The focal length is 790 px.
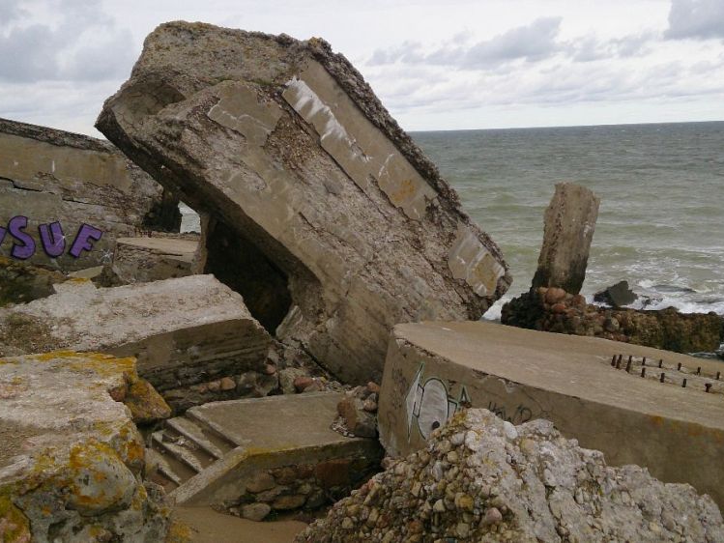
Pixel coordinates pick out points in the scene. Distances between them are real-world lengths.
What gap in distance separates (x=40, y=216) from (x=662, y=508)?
853 centimetres

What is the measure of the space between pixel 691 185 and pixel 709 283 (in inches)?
701

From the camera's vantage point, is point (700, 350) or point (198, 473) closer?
point (198, 473)

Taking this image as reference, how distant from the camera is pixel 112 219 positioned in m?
9.68

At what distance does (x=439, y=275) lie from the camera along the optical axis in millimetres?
6330

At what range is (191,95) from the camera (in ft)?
19.3

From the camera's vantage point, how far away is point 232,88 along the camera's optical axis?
227 inches

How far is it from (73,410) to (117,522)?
481mm

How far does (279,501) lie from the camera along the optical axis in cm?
441

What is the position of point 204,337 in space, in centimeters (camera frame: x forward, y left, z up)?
(486, 96, -40)

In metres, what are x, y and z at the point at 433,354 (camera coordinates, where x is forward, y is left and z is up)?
(4.37, -0.39, -0.46)

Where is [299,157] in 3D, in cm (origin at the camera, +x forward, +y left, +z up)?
(594, 47, 85)

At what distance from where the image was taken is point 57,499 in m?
2.09

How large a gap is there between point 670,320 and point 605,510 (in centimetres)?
717

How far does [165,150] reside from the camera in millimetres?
5585

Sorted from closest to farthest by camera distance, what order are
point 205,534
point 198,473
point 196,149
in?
1. point 205,534
2. point 198,473
3. point 196,149

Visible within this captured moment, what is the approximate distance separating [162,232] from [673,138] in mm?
71461

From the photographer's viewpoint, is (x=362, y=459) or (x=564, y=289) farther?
(x=564, y=289)

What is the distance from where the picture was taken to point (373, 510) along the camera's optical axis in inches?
97.2

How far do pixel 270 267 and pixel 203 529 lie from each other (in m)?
3.54

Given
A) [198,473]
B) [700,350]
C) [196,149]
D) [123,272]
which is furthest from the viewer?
[700,350]

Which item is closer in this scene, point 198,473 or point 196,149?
point 198,473

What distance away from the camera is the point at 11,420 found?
8.04ft
